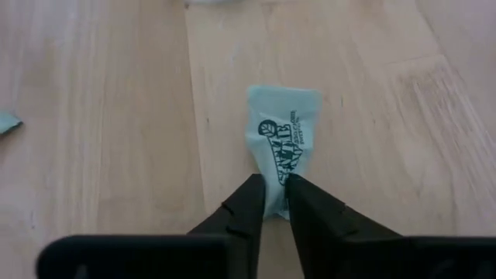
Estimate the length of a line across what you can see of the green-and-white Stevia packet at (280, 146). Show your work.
Real size ≈ 5.5 cm
Edge pixels: (276, 213), (285, 88)
Size in the image = √((285 - 276)² + (213 - 88)²) = 125 px
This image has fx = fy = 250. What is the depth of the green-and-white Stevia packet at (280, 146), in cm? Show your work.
Depth = focal length · real size / size in the image = 250 · 5.5 / 125 = 11.0 cm
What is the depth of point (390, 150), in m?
0.121
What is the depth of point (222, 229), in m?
0.061
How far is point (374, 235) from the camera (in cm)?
5.7
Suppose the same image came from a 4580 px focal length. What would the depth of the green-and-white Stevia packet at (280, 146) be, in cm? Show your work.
Depth = focal length · real size / size in the image = 4580 · 5.5 / 125 = 201.5 cm
